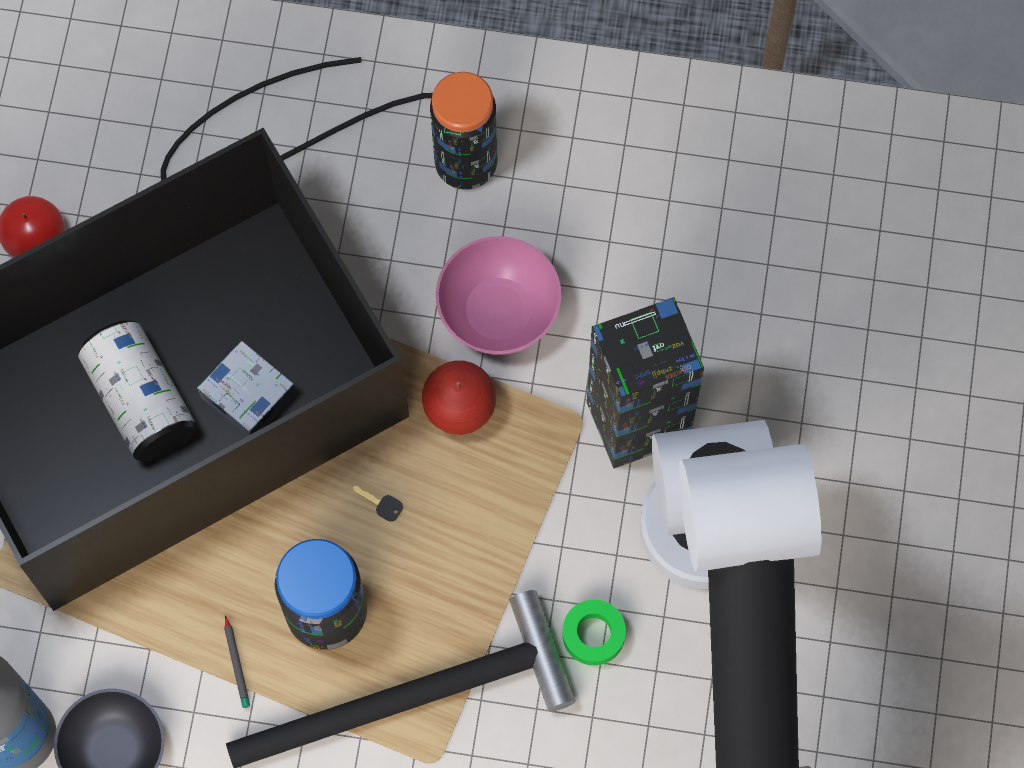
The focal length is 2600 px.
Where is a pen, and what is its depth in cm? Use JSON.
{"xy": [236, 664], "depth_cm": 240.1}
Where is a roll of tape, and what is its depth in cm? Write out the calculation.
Pixel: (594, 612)
Opposite edges: (589, 664), (598, 600)
Size in the image = √((598 - 589)² + (664 - 600)²) = 65 px
True size ≈ 6.1 cm
Depth = focal length × true size / size in the image = 2600 × 6.1 / 65 = 244.0 cm
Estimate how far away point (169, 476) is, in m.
2.464
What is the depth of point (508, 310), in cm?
251.7
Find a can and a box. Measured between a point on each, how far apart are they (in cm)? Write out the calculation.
Can: pixel (137, 390), depth ≈ 242.2 cm
Box: pixel (247, 390), depth ≈ 245.6 cm
Gap in the image plane ≈ 9.9 cm
Depth gap = 245.6 - 242.2 = 3.4 cm
Total distance = √(gap in the image plane² + depth gap²) = √(9.9² + 3.4²) = 10.5 cm
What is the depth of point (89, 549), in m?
2.327
